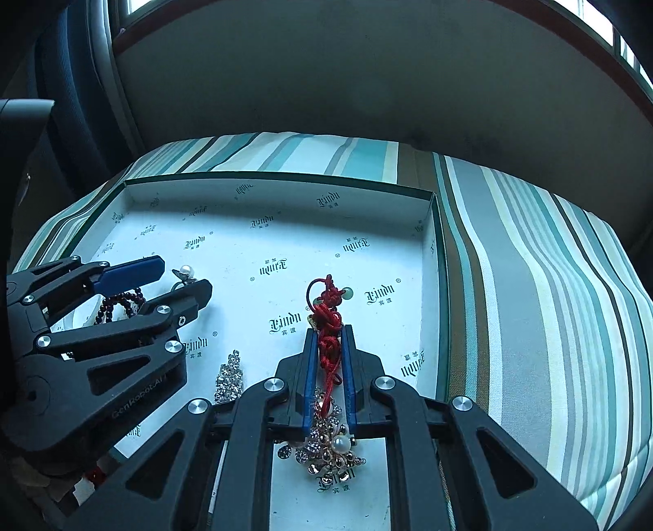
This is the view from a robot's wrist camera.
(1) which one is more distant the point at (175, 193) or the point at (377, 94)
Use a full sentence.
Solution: Between the point at (175, 193) and the point at (377, 94), the more distant from the lens is the point at (377, 94).
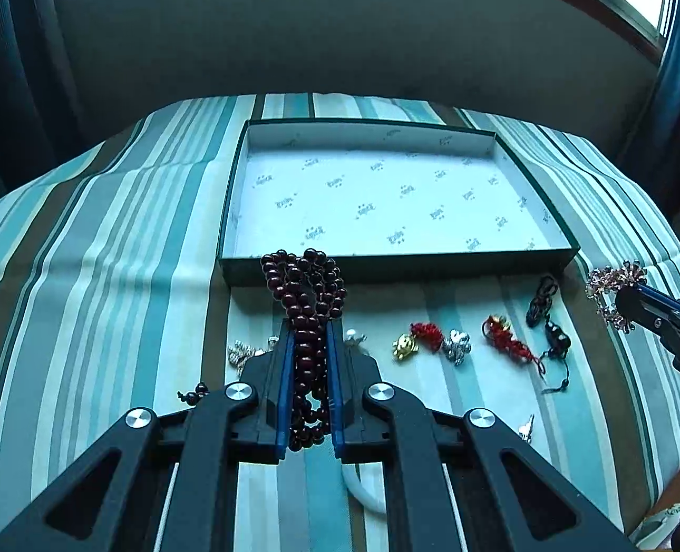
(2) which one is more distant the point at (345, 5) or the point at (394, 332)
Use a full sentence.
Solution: Between the point at (345, 5) and the point at (394, 332), the more distant from the lens is the point at (345, 5).
